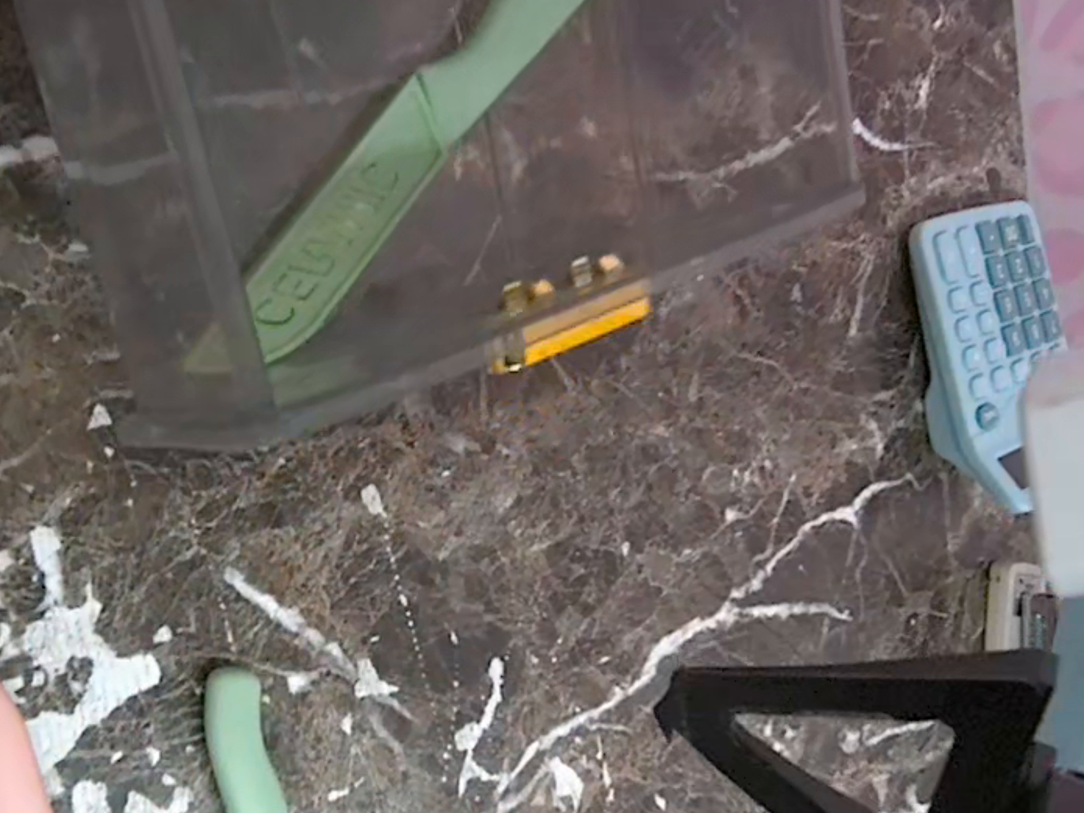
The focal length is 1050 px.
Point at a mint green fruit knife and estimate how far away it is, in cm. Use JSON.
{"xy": [258, 812], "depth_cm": 31.7}
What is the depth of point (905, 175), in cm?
53.3
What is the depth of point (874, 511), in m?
0.519
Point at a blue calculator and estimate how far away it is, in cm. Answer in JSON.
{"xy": [975, 253], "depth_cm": 54.1}
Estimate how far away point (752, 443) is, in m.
0.465
